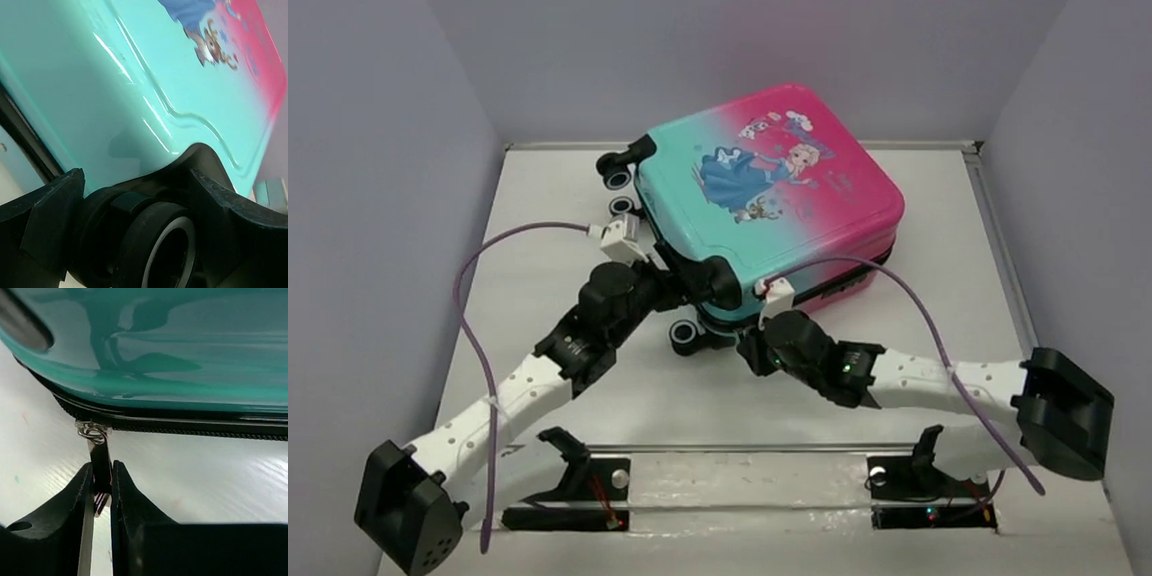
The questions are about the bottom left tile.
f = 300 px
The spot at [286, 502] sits 21.1 cm from the camera.
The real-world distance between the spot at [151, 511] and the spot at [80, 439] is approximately 16.9 cm.
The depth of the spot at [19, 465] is 25.1 cm.
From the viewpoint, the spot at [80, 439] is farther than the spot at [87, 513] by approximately 13.9 cm.
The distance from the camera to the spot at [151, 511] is 8.5 cm.
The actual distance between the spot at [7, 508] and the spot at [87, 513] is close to 18.0 cm.
